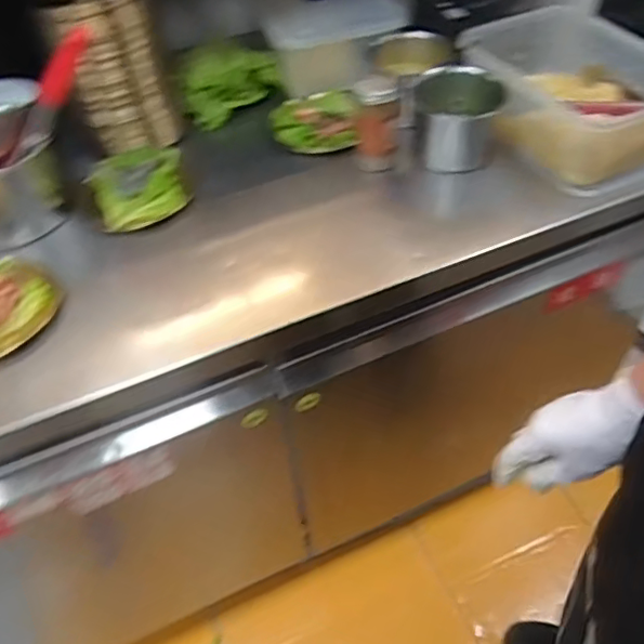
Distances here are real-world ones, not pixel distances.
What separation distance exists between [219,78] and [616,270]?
0.71 meters

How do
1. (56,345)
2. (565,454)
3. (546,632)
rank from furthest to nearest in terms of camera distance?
(546,632), (56,345), (565,454)

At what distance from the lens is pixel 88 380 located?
77.8 centimetres

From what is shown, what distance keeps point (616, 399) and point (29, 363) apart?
2.099ft

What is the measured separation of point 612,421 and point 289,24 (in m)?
0.84

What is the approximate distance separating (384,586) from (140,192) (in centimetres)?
96.0

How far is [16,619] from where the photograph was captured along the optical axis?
1.17m

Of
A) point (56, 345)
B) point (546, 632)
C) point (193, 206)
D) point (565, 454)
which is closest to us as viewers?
point (565, 454)

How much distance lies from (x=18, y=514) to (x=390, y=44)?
875 mm

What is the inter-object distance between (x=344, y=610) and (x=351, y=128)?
3.224 ft

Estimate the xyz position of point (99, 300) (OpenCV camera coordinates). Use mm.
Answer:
(-287, -28, 803)

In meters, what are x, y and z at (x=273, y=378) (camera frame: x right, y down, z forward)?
(-0.063, 0.073, 0.812)

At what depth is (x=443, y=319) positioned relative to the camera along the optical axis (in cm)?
87.4

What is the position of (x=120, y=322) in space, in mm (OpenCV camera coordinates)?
(-258, 0, 802)

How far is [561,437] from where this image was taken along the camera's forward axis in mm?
541

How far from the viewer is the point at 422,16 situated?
1.03m

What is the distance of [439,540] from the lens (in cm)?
135.7

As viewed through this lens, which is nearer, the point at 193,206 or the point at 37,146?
the point at 37,146

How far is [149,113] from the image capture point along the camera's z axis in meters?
0.97

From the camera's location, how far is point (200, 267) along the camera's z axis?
2.671 feet

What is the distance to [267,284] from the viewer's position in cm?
79.5

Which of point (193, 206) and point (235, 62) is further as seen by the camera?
point (235, 62)

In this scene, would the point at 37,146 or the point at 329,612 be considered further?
the point at 329,612
